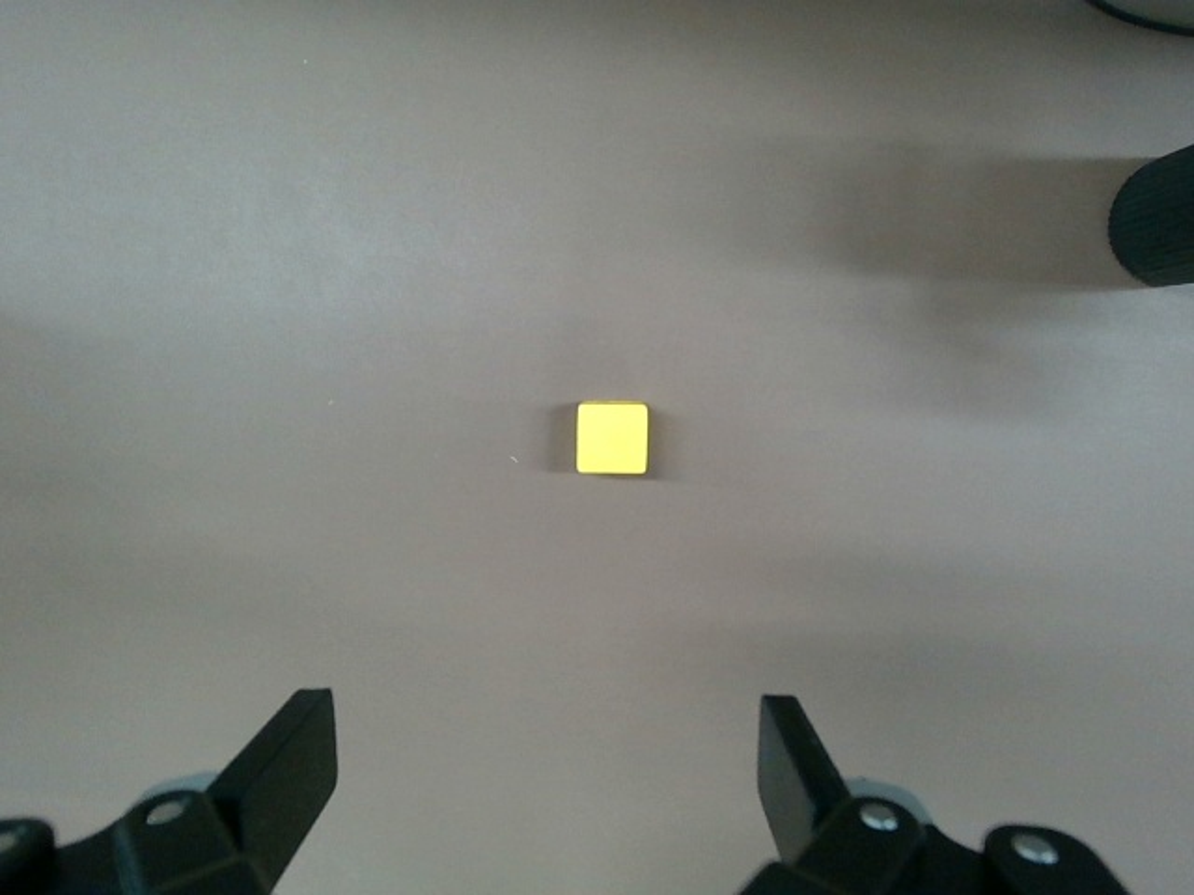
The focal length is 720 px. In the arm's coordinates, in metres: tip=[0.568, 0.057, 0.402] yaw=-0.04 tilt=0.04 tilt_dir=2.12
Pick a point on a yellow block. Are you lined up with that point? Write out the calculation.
Yellow block: pixel (610, 427)
Going straight down, the gripper lands at: (594, 482)
Error right in the picture ≈ 0.013 m
Error up in the picture ≈ 0.046 m
Picture right, in the arm's axes = (cos(yaw), sin(yaw)) = (cos(-0.04), sin(-0.04)) = (0.999, -0.040)
Picture up, in the arm's axes = (-sin(yaw), cos(yaw)) = (0.040, 0.999)
Move = error right · picture right + error up · picture up = 0.013 · (0.999, -0.040) + 0.046 · (0.040, 0.999) = (0.015, 0.045) m
Goal = tip + move = (0.568, 0.057) + (0.015, 0.045) = (0.583, 0.102) m
Distance to move = √(0.015² + 0.045²) = 0.047 m
Lined up (within 0.02 m)? 0.047 ≥ 0.02, so no
